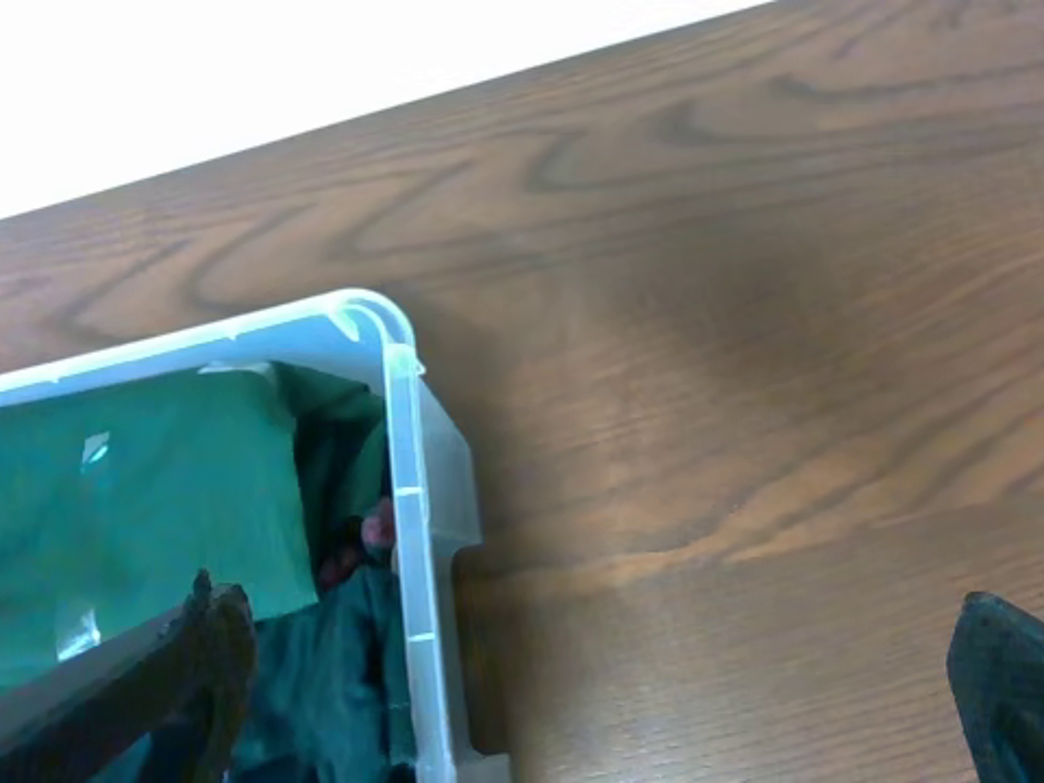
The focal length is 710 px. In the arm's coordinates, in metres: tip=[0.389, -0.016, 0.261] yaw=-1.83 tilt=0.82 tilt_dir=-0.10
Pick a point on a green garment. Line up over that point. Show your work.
Green garment: at (112, 488)
Going straight down, the gripper lands at: (691, 663)
Gap right in the image: about -0.212 m
Gap up in the image: about 0.059 m
Image right, in the arm's axes = (cos(yaw), sin(yaw)) = (cos(-1.83), sin(-1.83)) = (-0.256, -0.967)
Image up, in the arm's axes = (-sin(yaw), cos(yaw)) = (0.967, -0.256)
Move = gap right * image right + gap up * image up = -0.212 * (-0.256, -0.967) + 0.059 * (0.967, -0.256) = (0.111, 0.190) m
Target = tip + move = (0.389, -0.016) + (0.111, 0.190) = (0.500, 0.174) m
Distance to move = sqrt(0.111^2 + 0.190^2) = 0.220 m
Lined up to begin with (within 0.02 m)? 0.220 >= 0.02, so no
